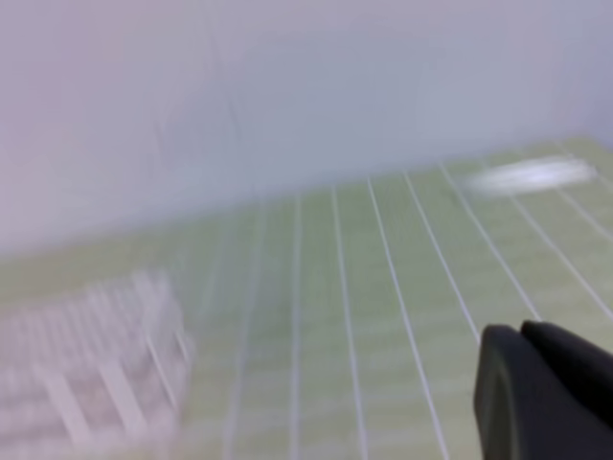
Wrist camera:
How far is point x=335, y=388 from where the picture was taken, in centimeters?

Along the camera's viewing axis, point x=335, y=388 is 41.7 cm out.

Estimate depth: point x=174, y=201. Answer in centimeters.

In this image, the depth of point x=174, y=201 is roughly 80.9 cm.

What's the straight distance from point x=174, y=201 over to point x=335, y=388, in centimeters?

The segment joining point x=174, y=201 and point x=335, y=388 has a length of 46.8 cm.

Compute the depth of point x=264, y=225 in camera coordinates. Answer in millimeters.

The depth of point x=264, y=225 is 711 mm.

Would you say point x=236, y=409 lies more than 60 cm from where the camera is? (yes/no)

No.

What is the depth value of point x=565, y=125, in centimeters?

The distance from the camera to point x=565, y=125 is 74.7 cm.

